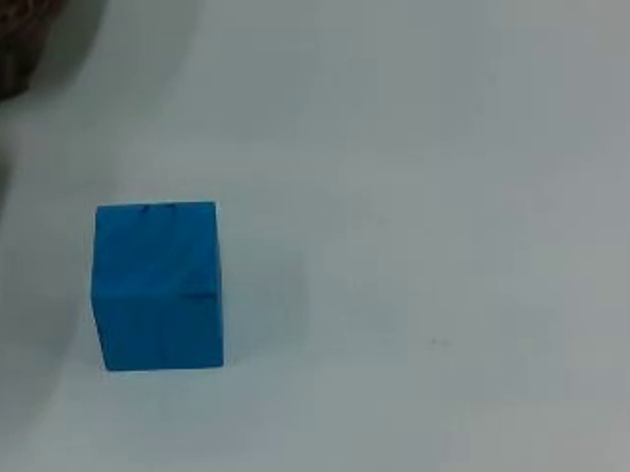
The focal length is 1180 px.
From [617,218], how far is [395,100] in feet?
0.406

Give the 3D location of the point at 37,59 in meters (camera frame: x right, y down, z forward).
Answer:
(-0.137, -0.088, 0.585)

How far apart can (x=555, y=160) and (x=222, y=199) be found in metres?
0.155

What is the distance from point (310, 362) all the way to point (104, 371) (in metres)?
0.085

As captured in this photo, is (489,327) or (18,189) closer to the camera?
(489,327)

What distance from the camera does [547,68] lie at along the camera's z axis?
0.611 meters

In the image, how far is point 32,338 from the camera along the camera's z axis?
0.490 meters

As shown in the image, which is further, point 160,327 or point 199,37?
point 199,37

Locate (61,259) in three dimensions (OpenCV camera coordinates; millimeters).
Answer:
(-113, 10, 521)

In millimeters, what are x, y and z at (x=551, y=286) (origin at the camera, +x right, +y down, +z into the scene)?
(100, 22, 513)

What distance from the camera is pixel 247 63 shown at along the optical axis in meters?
0.615

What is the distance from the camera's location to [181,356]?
47.5cm

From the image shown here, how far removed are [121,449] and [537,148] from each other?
24.7cm

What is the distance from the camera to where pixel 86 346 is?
48.8cm

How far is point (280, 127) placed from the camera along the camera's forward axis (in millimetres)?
582

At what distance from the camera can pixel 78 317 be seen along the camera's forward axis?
49.9 cm

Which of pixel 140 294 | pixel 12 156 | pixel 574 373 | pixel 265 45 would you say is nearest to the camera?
pixel 140 294

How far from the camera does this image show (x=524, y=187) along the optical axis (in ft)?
1.817

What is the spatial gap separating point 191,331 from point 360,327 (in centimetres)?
7.6

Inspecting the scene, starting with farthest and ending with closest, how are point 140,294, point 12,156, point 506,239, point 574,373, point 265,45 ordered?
point 265,45
point 12,156
point 506,239
point 574,373
point 140,294

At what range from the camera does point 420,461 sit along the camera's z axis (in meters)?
0.452

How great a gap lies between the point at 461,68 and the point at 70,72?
0.199m

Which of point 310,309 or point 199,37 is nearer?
point 310,309
